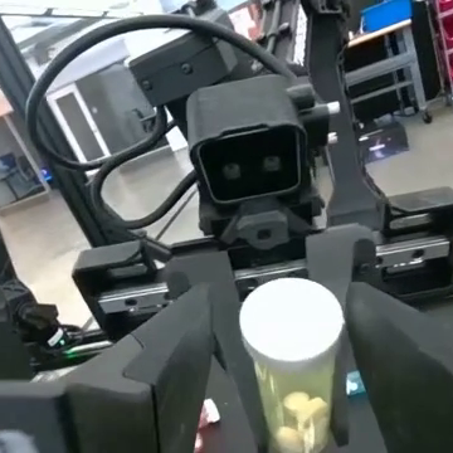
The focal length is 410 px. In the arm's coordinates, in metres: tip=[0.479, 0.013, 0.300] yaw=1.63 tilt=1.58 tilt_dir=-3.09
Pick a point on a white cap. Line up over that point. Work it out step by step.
White cap: at (292, 315)
Where the gripper would land: (278, 298)
Gap right in the image ≈ 0.002 m
Gap up in the image ≈ -0.006 m
Image right, in the arm's axes = (cos(yaw), sin(yaw)) = (cos(1.63), sin(1.63)) = (-0.059, 0.998)
Image up, in the arm's axes = (-sin(yaw), cos(yaw)) = (-0.998, -0.059)
Move = gap right × image right + gap up × image up = 0.002 × (-0.059, 0.998) + (-0.006) × (-0.998, -0.059) = (0.006, 0.002) m
Goal = tip + move = (0.479, 0.013) + (0.006, 0.002) = (0.485, 0.015) m
Distance to move = √(0.006² + 0.002²) = 0.006 m
Lined up before the move (within 0.02 m)? 0.006 < 0.02, so yes
